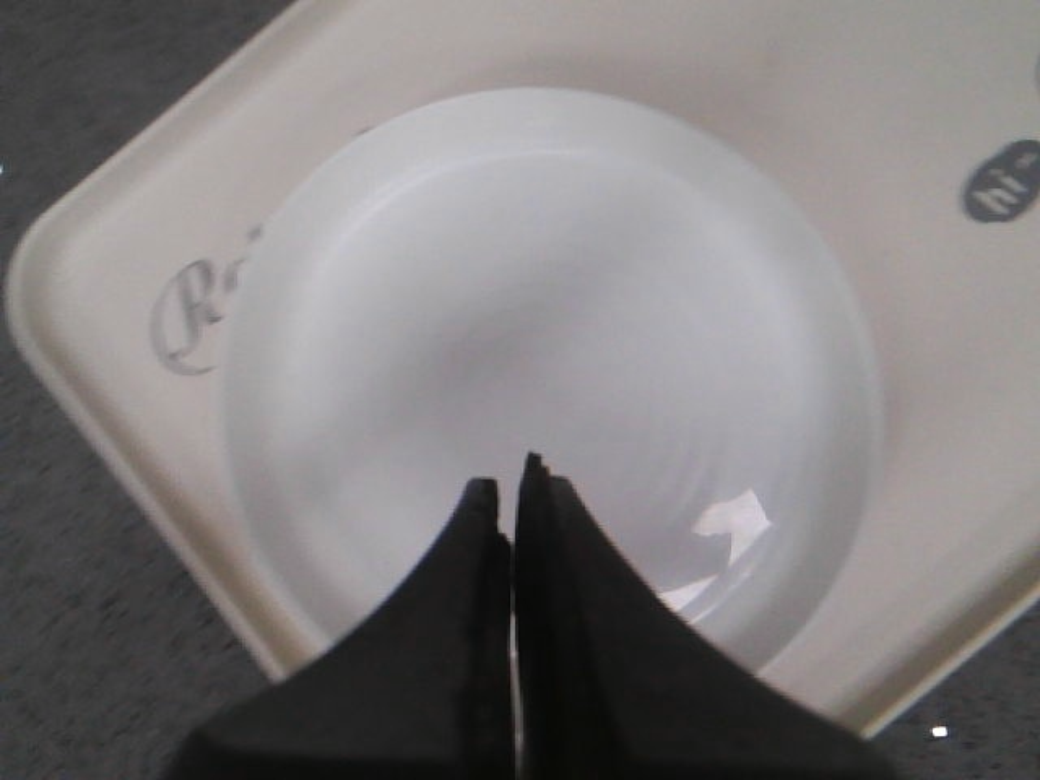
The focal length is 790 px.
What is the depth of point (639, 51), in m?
0.25
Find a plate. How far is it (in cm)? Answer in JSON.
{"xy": [550, 272], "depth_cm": 24.2}
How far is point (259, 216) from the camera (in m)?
0.25
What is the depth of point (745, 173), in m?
0.22
